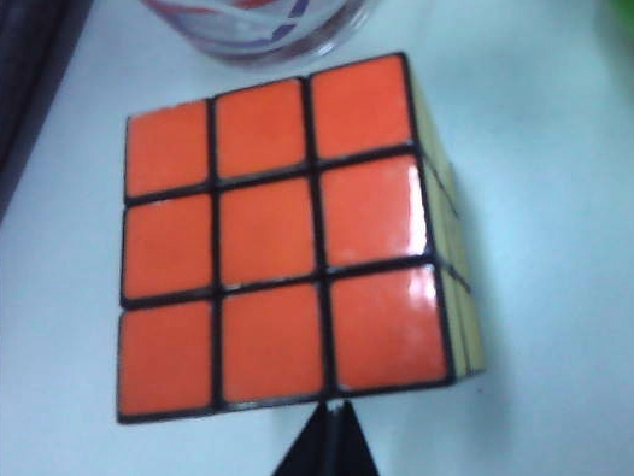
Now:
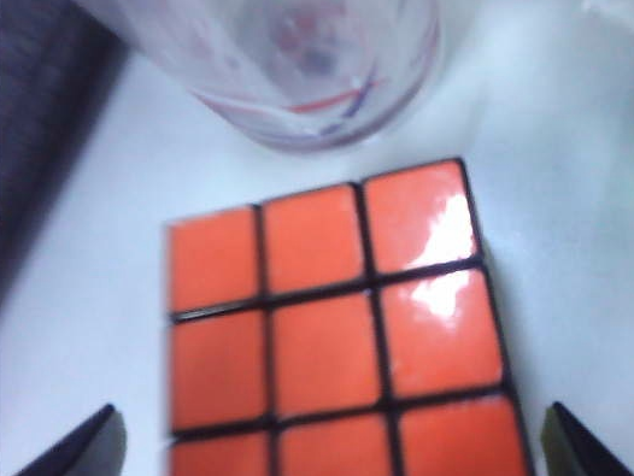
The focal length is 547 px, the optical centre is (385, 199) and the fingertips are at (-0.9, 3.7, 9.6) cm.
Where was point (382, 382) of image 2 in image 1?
[318, 256]
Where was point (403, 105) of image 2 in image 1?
[352, 8]
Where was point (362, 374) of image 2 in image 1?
[300, 249]
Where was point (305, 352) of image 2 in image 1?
[249, 231]
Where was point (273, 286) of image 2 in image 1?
[221, 172]
